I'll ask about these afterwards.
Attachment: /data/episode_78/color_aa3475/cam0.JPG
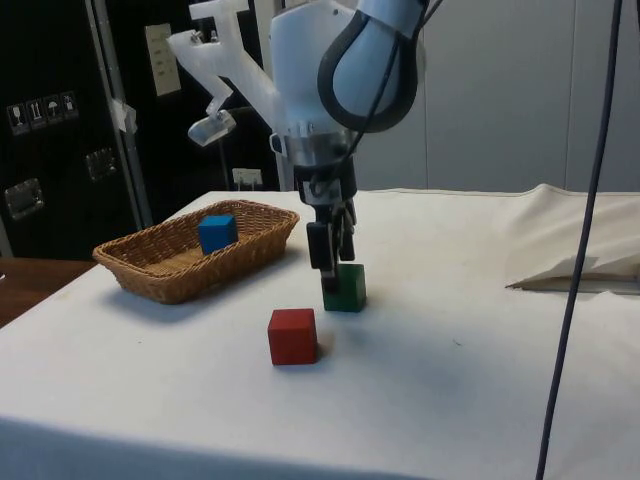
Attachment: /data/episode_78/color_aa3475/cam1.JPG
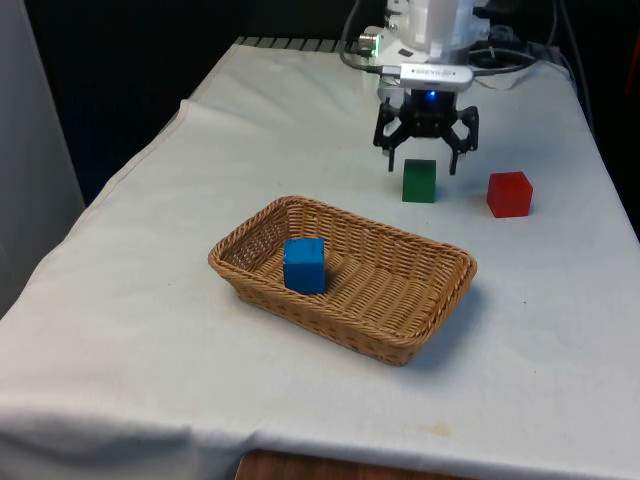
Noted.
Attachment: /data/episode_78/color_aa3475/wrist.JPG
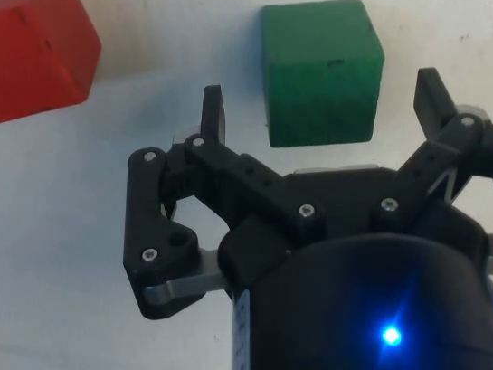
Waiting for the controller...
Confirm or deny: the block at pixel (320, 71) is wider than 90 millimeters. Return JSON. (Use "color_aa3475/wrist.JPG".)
{"value": false}
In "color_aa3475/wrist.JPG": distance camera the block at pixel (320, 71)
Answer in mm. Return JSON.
{"value_mm": 233}
